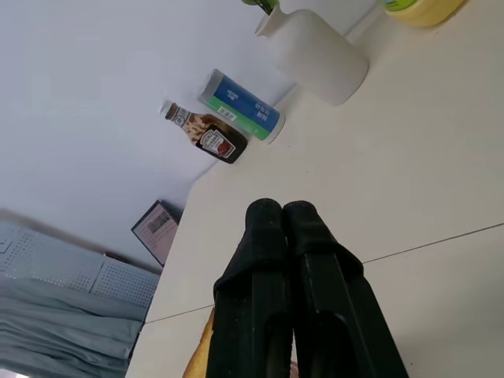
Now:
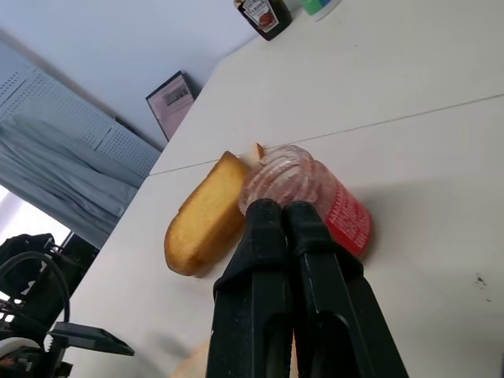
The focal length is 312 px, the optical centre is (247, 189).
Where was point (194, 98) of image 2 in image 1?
[176, 222]
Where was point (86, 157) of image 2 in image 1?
[81, 303]
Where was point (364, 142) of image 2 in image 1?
hidden
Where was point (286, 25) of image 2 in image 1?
[242, 149]
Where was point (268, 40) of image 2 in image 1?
[231, 163]
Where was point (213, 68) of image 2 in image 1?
[187, 191]
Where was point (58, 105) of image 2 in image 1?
[46, 258]
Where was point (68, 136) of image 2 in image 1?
[60, 286]
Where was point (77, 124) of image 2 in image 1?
[68, 271]
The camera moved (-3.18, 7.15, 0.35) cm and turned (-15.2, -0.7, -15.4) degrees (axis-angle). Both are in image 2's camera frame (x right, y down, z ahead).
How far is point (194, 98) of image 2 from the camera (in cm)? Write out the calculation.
In image 1: (176, 222)
Lens distortion: small
With the camera's turn undone = (176, 222) rotated by (15.2, 0.7, 15.4) degrees = (184, 120)
Shift in y = 120 - 98 = 22 px
Pixels from centre = 120 - 189 = -69 px
Depth = (focal length × move down - pixels from centre × move ahead) / shift = (312 × 7.15 - (-69) × 0.35) / 22 = (2230.8 - (-24.15)) / 22 = 2254.95 / 22 = 102.5 cm
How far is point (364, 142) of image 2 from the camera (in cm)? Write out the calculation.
In image 1: hidden, so can't triangulate
Depth by eye ≈ 27.6 cm
